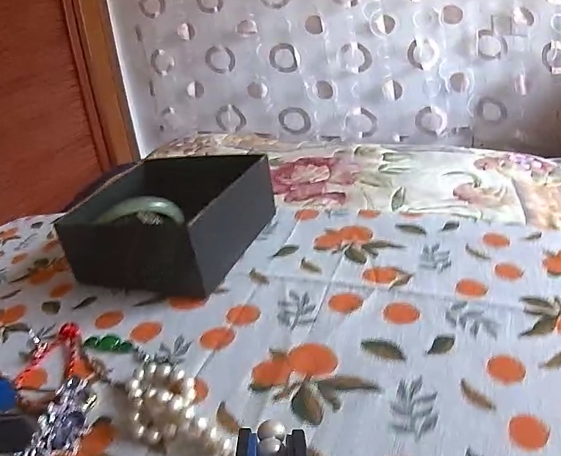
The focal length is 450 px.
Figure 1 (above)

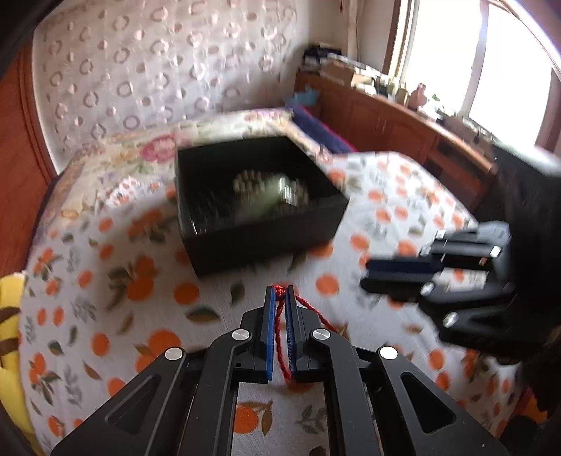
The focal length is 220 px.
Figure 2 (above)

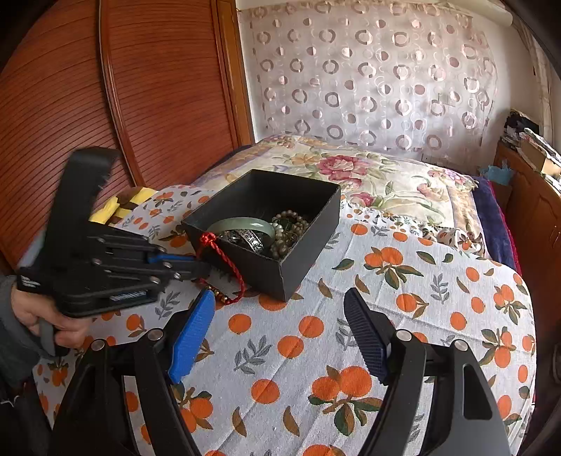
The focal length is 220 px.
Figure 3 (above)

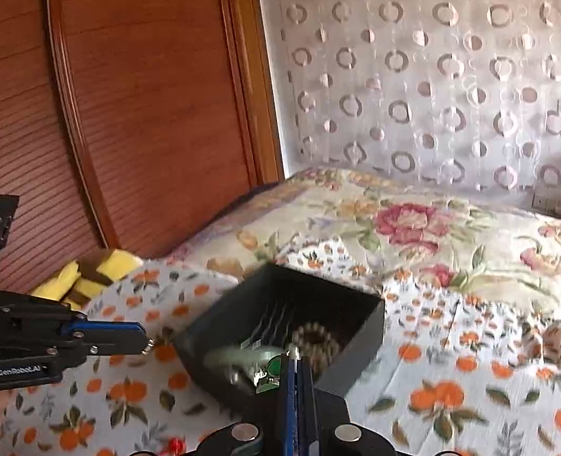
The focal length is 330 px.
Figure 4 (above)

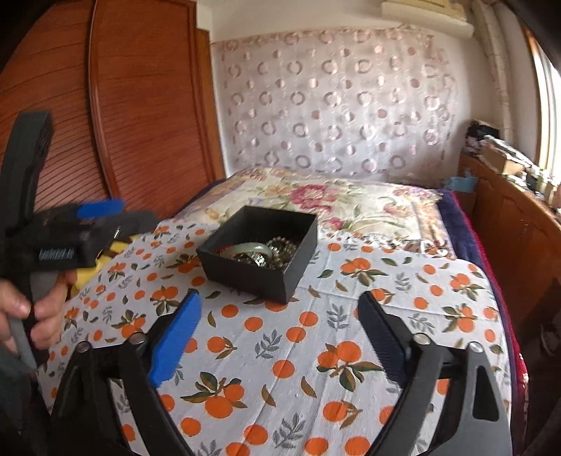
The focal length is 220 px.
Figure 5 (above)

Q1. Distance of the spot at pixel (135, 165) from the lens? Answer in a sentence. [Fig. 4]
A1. The spot at pixel (135, 165) sits 3.2 feet from the camera.

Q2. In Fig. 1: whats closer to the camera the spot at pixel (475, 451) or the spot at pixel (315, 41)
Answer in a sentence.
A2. Of the spot at pixel (475, 451) and the spot at pixel (315, 41), the lower depth value goes to the spot at pixel (475, 451).

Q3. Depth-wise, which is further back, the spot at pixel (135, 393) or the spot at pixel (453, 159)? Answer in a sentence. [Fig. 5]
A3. Of the spot at pixel (135, 393) and the spot at pixel (453, 159), the camera is farther from the spot at pixel (453, 159).

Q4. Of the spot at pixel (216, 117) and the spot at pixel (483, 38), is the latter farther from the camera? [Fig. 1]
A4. no

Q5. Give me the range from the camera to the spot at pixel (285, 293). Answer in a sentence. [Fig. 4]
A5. The spot at pixel (285, 293) is at a depth of 1.0 feet.

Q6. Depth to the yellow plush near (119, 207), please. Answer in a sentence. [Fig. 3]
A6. The distance between the lens and the yellow plush near (119, 207) is 1.7 feet.

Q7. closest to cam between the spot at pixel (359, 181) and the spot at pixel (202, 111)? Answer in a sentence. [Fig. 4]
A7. From the camera's viewpoint, the closer of the spot at pixel (359, 181) and the spot at pixel (202, 111) is the spot at pixel (202, 111).

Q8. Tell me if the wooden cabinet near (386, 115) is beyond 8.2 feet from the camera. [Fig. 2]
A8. no

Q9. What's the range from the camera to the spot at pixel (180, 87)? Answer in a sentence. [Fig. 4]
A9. The camera is separated from the spot at pixel (180, 87) by 3.5 feet.

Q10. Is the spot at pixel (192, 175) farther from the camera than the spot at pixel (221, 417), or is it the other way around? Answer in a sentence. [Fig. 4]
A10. Depth comparison of the spot at pixel (192, 175) and the spot at pixel (221, 417): the farther is the spot at pixel (192, 175).

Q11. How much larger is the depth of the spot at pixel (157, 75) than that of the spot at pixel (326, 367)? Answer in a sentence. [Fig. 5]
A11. Behind the spot at pixel (326, 367), at a greater camera distance, sits the spot at pixel (157, 75), by 1.9 feet.

